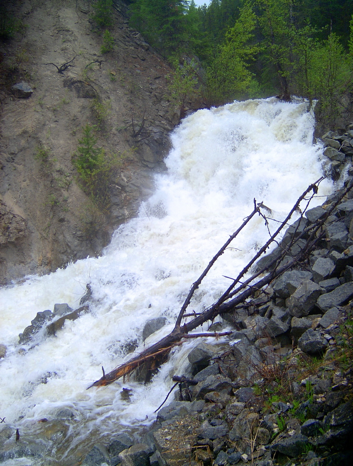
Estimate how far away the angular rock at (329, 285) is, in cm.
510.5
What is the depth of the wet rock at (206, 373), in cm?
474.2
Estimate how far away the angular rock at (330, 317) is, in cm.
437.1
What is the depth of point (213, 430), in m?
3.426
